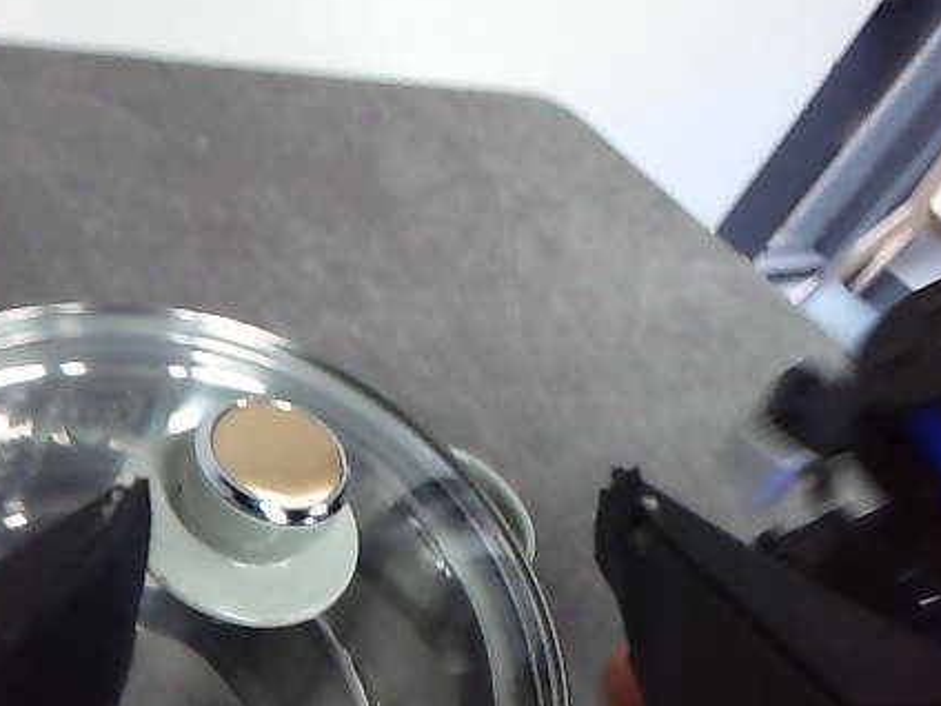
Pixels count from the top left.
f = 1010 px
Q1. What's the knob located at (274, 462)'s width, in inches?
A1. 1.6 in

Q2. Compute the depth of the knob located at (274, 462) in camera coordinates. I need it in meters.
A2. 0.275 m

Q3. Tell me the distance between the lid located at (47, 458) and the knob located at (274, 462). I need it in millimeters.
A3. 124 mm

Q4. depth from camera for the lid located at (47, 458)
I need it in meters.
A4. 0.360 m

